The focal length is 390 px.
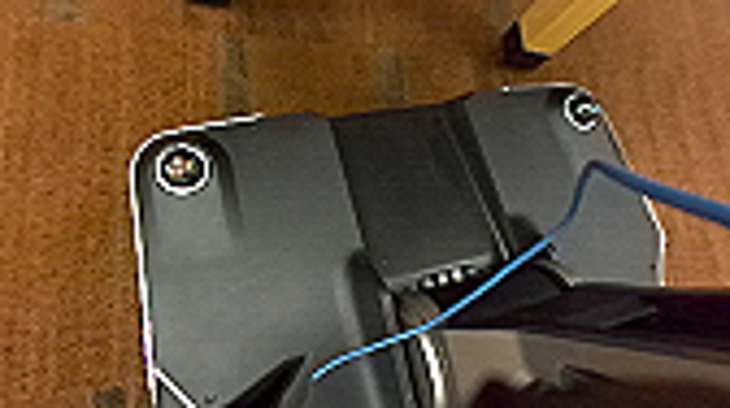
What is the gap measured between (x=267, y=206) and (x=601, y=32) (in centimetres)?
103.0

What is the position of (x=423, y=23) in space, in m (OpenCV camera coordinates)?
(0.132, -0.406, 0.886)

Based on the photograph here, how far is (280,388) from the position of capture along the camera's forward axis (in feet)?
0.359

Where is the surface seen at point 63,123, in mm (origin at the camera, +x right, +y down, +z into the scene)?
(-507, -136, 662)

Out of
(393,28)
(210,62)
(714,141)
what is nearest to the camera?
(210,62)

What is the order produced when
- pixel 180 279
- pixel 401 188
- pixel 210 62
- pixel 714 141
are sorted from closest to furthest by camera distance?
pixel 180 279, pixel 401 188, pixel 210 62, pixel 714 141

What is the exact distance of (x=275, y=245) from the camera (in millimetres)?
432

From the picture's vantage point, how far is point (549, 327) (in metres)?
0.245

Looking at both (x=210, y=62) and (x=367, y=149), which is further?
(x=210, y=62)

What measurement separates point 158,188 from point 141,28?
46.9 cm

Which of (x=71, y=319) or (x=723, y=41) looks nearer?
(x=71, y=319)

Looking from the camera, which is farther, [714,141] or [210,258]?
[714,141]

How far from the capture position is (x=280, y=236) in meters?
0.436

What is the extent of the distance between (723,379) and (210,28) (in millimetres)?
849

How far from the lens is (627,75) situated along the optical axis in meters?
1.013

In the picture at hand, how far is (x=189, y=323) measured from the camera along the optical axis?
39.7 centimetres

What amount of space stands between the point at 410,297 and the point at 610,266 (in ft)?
0.974

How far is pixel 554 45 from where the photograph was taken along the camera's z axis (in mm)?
843

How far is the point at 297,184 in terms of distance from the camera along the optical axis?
45.8 cm

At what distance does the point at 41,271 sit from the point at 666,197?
0.788 metres

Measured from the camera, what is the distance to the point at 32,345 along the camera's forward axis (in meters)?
0.595

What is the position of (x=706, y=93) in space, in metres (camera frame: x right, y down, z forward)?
(0.923, -0.301, 1.064)

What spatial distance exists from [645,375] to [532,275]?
214 mm
